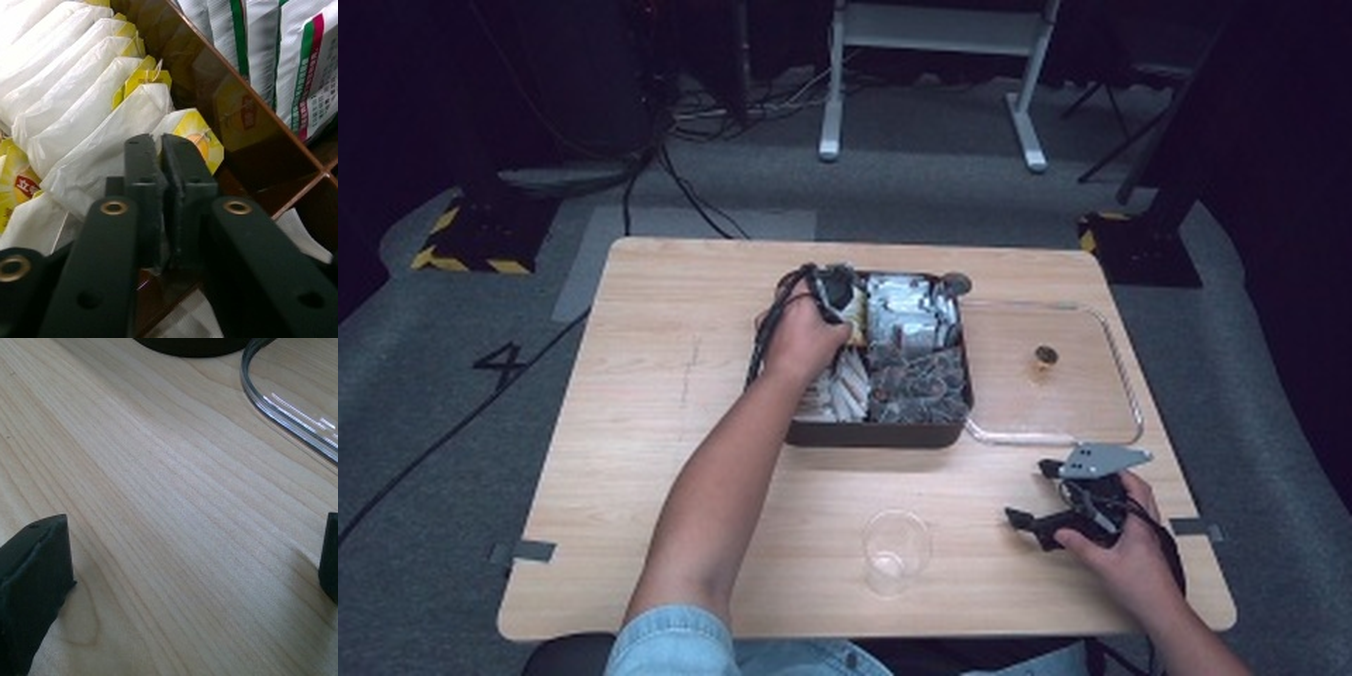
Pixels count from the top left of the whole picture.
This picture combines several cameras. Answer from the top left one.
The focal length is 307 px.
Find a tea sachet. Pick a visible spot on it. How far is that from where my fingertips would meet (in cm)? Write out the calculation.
Where the fingertips would meet: at (162, 174), depth ≈ 11.2 cm
Tea sachet: at (109, 151), depth ≈ 10.3 cm
Ahead = object depth − fingertip depth = 10.3 − 11.2 = -0.9 cm
Right of the fingertips ≈ -1.9 cm
Down from the fingertips ≈ -0.8 cm
Total distance = √(ahead² + right² + down²) = √((-0.9)² + (-1.9)² + (-0.8)²) = 2.2 cm
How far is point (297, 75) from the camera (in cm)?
10.2
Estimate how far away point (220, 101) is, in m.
0.103
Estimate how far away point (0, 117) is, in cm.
10.1
